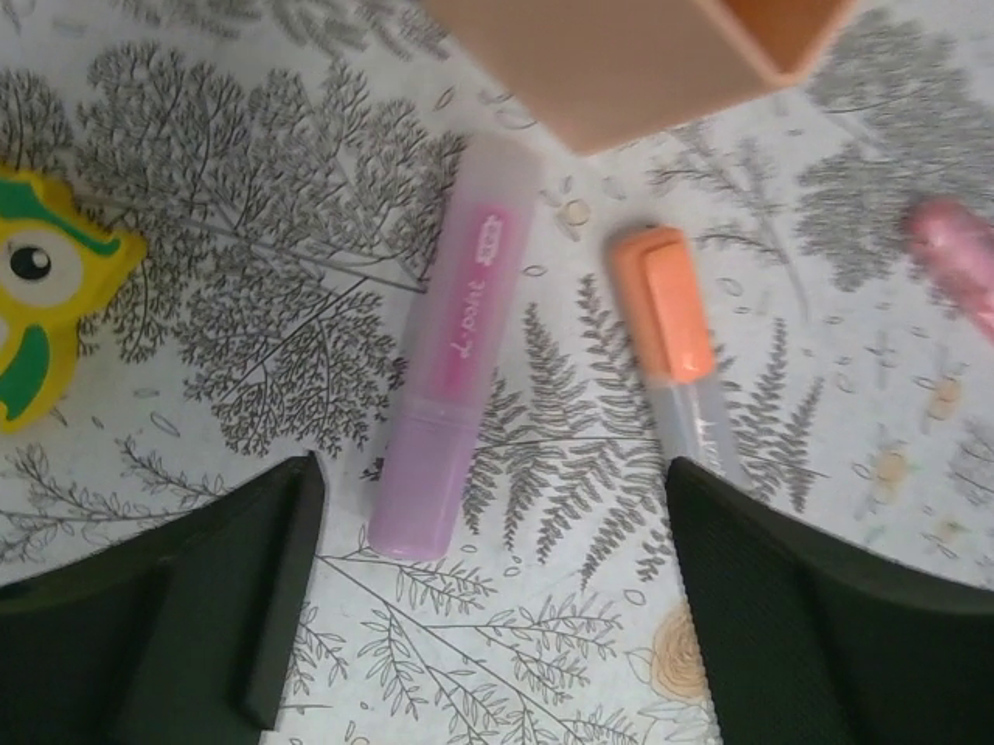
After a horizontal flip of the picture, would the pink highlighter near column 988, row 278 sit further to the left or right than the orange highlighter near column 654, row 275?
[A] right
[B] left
B

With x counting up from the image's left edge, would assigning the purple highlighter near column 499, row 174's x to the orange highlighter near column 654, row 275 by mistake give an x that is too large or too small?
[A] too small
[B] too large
A

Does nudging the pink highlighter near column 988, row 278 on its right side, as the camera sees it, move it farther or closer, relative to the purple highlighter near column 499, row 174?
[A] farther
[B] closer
B

